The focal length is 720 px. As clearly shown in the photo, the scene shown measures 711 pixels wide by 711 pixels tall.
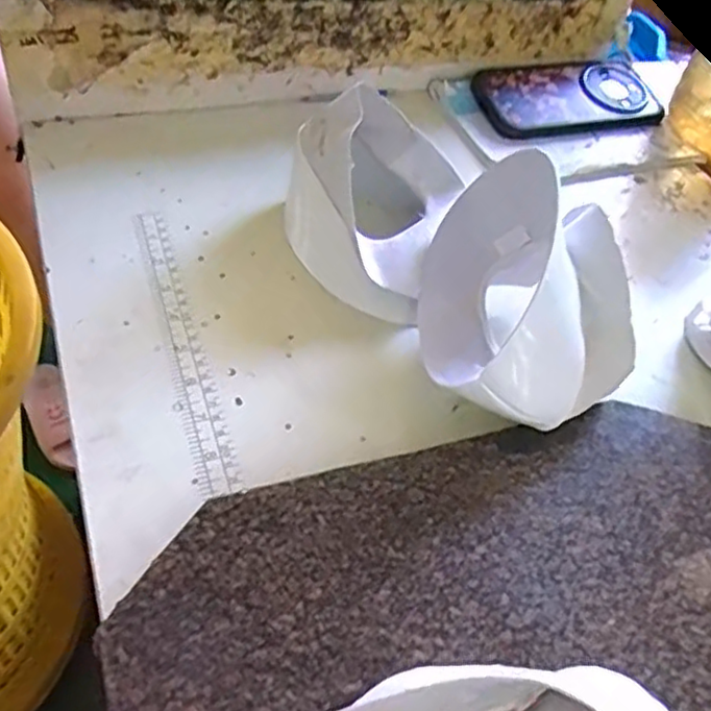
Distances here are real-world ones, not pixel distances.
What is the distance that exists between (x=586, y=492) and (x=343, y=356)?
15.7 cm

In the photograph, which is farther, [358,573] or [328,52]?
[328,52]

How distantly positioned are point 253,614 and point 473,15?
0.53 meters

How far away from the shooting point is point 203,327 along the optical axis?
0.43 metres

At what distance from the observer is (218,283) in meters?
0.46

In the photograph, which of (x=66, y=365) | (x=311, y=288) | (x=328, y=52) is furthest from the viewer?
(x=328, y=52)

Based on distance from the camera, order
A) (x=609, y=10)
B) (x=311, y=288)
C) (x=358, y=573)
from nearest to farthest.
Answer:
(x=358, y=573) → (x=311, y=288) → (x=609, y=10)

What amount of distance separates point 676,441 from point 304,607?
0.745ft

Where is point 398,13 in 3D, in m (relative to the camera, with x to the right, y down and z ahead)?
(0.035, -0.280, 0.589)

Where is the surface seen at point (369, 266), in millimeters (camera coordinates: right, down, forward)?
(9, -55, 445)

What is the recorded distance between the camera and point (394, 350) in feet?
1.44

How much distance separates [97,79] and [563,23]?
413 millimetres

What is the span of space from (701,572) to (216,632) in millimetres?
230

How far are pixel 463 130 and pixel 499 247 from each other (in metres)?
0.22

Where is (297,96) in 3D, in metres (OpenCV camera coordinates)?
(-0.050, -0.222, 0.619)

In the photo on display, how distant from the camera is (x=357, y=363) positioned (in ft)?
1.42

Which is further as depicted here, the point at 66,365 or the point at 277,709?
the point at 66,365

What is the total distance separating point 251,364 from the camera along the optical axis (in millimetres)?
419

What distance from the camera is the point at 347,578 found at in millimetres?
323

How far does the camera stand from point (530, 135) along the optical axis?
0.61 m

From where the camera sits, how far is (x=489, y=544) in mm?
344

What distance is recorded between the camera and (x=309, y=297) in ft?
1.52
